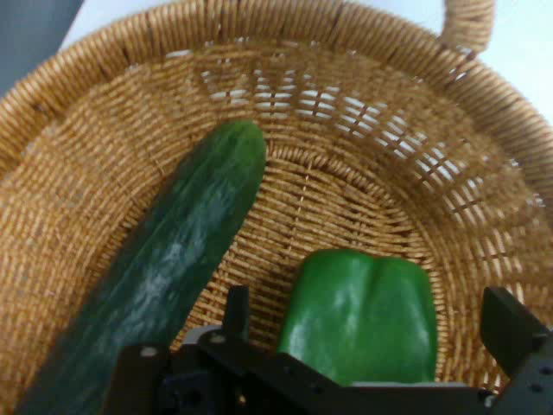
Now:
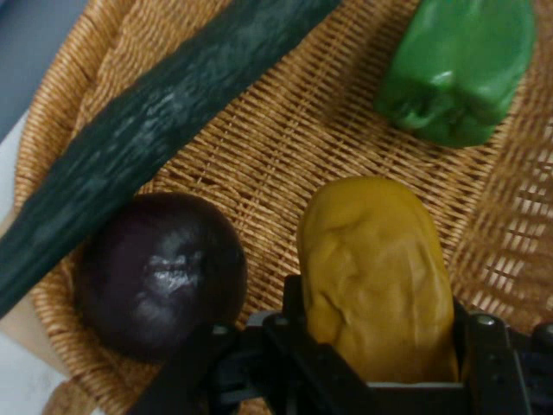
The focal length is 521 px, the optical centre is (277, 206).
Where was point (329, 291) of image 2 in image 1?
out of view
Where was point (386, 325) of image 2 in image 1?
out of view
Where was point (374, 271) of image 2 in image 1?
out of view
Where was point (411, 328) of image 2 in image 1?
out of view
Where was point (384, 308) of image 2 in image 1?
out of view
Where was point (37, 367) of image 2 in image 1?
out of view
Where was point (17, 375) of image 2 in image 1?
out of view
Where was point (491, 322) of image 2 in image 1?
on the gripper
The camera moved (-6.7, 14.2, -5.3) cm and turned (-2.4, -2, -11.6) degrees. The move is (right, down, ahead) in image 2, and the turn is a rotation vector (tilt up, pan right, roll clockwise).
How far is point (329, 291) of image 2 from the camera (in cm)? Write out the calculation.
In image 1: out of view, so can't triangulate
Estimated depth ≈ 14.7 cm
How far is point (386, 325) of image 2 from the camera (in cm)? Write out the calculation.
In image 1: out of view, so can't triangulate
Estimated depth ≈ 14.1 cm
